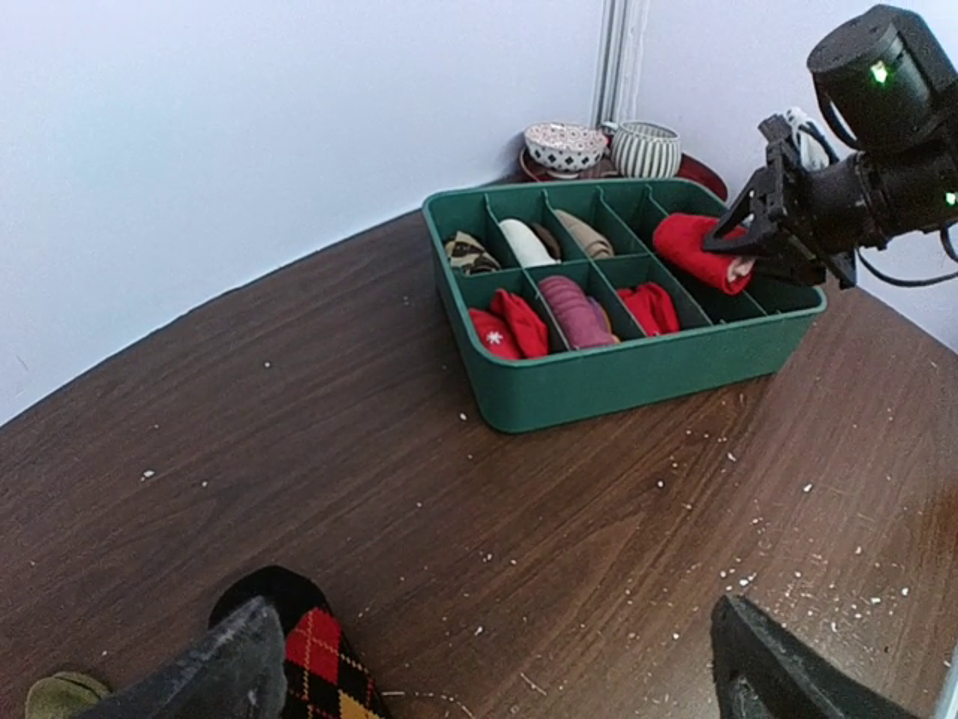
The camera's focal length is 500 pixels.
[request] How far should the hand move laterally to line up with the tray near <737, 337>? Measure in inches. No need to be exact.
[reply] 7 to the right
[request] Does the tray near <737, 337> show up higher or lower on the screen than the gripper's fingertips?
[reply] higher
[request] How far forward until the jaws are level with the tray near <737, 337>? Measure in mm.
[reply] 261
